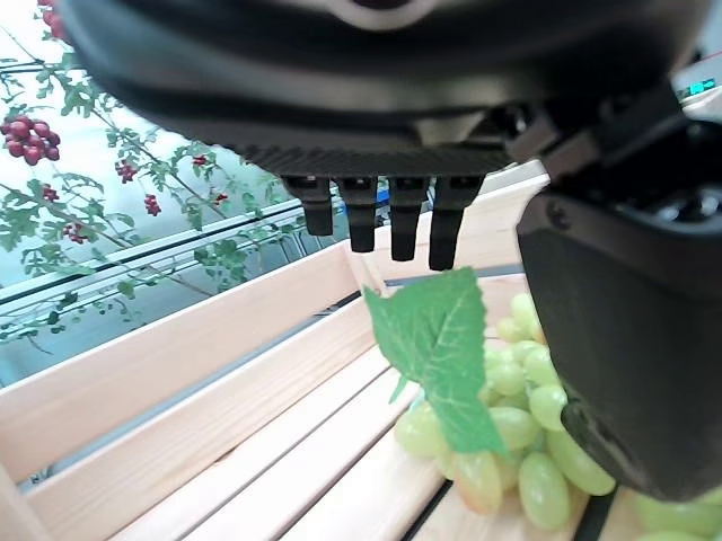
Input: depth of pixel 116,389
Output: Roughly 26.5 cm
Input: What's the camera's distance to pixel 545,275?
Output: Roughly 7.1 cm
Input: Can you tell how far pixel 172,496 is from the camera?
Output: Roughly 26.6 cm
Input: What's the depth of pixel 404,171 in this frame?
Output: Roughly 7.4 cm
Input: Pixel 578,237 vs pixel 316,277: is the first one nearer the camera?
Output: Yep
